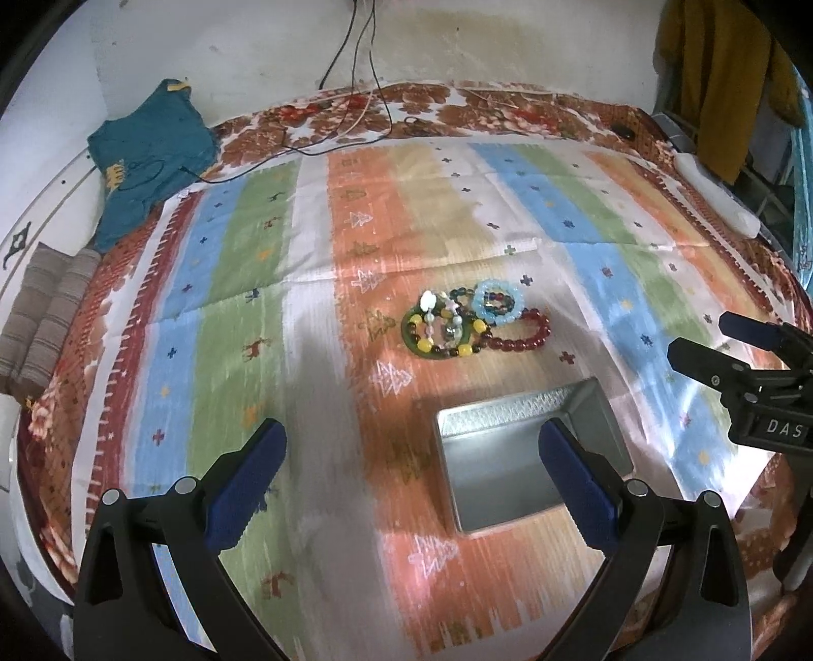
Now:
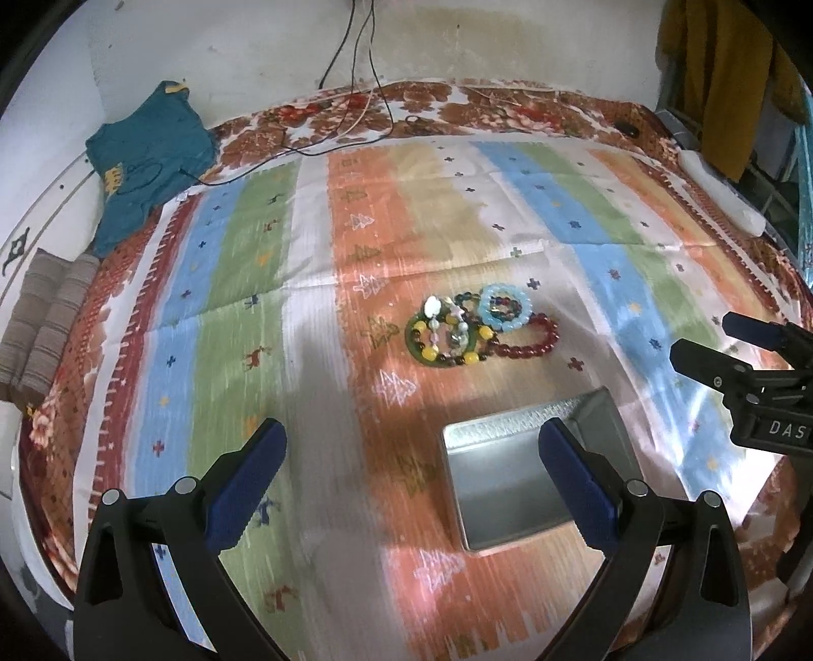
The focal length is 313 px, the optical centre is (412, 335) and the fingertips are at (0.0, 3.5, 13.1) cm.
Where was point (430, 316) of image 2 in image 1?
[426, 309]
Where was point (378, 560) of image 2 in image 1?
[374, 544]
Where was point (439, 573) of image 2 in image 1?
[433, 559]
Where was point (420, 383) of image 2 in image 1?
[416, 374]
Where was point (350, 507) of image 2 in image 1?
[346, 493]
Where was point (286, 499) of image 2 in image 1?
[284, 485]
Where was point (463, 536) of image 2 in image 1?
[456, 522]
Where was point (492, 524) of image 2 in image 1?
[485, 510]
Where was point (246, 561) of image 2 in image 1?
[244, 549]
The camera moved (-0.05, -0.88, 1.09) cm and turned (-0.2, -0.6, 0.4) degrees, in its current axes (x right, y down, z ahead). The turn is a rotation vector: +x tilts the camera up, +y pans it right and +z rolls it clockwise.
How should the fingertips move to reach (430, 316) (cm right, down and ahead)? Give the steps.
Same point in image 1: (426, 309)
Lens distortion: small
Corrected for the turn = (426, 309) rotated by (0.2, 0.6, -0.4) degrees = (429, 308)
Shift in y = 308 - 316 = -8 px, too small to triangulate
Depth by eye: about 32.8 cm
Right of the camera = (x - centre x) * depth / focal length = (430 - 412) * 32.8 / 313 = 1.9 cm
Down from the camera = (y - centre y) * depth / focal length = (316 - 335) * 32.8 / 313 = -2.0 cm
From the fingertips = (right, down, depth) - fingertips = (1.9, -2.0, 32.8) - (0.0, 3.5, 13.1) = (1.9, -5.5, 19.7) cm
Would closing now pinch that exact spot? no
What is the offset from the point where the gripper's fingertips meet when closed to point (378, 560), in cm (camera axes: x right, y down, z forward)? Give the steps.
Same point in image 1: (374, 544)
Lens distortion: too large to triangulate
Depth by eye: about 19.3 cm
Right of the camera: about -2.6 cm
Down from the camera: about 17.1 cm
From the fingertips = (right, down, depth) - fingertips = (-2.6, 17.1, 19.3) - (0.0, 3.5, 13.1) = (-2.6, 13.6, 6.2) cm
Would closing now pinch that exact spot? no
